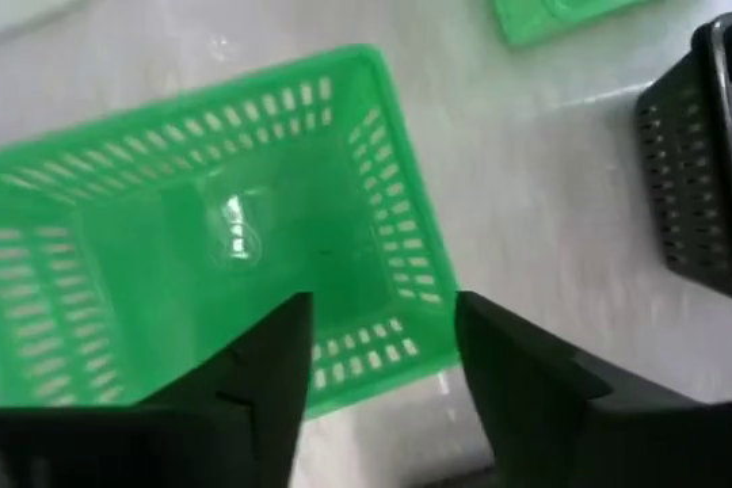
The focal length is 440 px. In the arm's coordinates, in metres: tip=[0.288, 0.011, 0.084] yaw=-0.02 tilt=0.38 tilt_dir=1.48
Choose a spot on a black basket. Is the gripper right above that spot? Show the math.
Black basket: pixel (713, 110)
Spot straight below the gripper: (371, 288)
Error right in the image ≈ 0.118 m
Error up in the image ≈ 0.067 m
Image right, in the arm's axes = (cos(yaw), sin(yaw)) = (cos(-0.02), sin(-0.02)) = (1.000, -0.020)
Image up, in the arm's axes = (-sin(yaw), cos(yaw)) = (0.020, 1.000)
Move = error right × image right + error up × image up = 0.118 × (1.000, -0.020) + 0.067 × (0.020, 1.000) = (0.119, 0.065) m
Goal = tip + move = (0.288, 0.011) + (0.119, 0.065) = (0.407, 0.076) m
Distance to move = √(0.119² + 0.065²) = 0.136 m
Lined up (within 0.02 m)? 0.136 ≥ 0.02, so no
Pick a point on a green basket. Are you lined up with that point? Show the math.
Green basket: pixel (134, 229)
Spot straight below the gripper: (371, 288)
Error right in the image ≈ -0.105 m
Error up in the image ≈ 0.026 m
Image right, in the arm's axes = (cos(yaw), sin(yaw)) = (cos(-0.02), sin(-0.02)) = (1.000, -0.020)
Image up, in the arm's axes = (-sin(yaw), cos(yaw)) = (0.020, 1.000)
Move = error right × image right + error up × image up = -0.105 × (1.000, -0.020) + 0.026 × (0.020, 1.000) = (-0.104, 0.028) m
Goal = tip + move = (0.288, 0.011) + (-0.104, 0.028) = (0.184, 0.039) m
Distance to move = √((-0.104)² + 0.028²) = 0.108 m
Lined up (within 0.02 m)? 0.108 ≥ 0.02, so no
